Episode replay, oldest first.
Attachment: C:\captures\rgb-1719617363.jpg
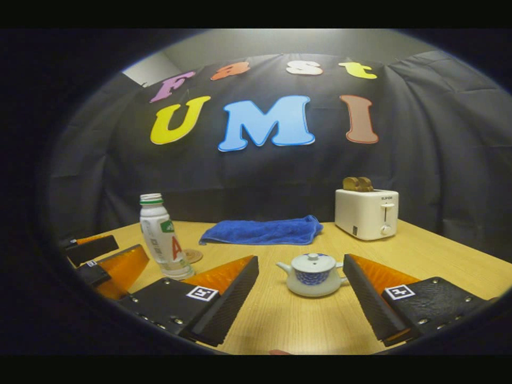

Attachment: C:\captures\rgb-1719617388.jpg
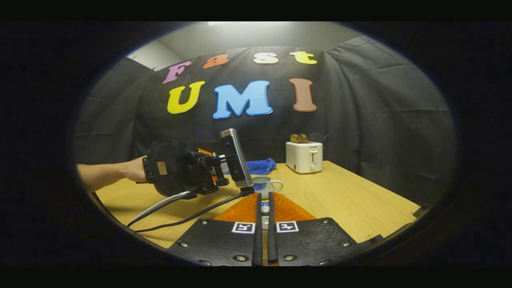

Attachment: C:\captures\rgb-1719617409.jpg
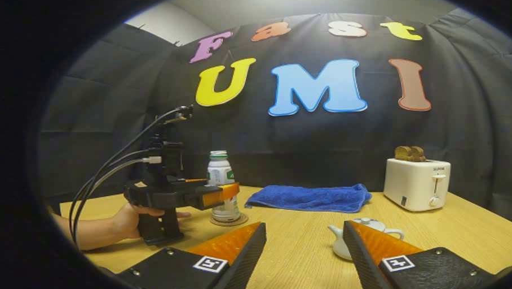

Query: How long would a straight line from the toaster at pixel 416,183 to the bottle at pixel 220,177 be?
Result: 17.4 inches.
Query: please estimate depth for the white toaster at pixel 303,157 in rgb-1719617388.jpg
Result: 19.7 inches.
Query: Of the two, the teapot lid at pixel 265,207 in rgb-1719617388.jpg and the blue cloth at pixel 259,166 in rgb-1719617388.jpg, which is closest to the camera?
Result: The teapot lid.
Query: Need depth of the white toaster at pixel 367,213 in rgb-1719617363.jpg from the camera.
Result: 14.1 inches.
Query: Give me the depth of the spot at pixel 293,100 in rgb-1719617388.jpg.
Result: 26.2 inches.
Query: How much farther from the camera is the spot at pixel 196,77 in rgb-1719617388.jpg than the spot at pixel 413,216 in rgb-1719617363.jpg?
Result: 9.5 inches.
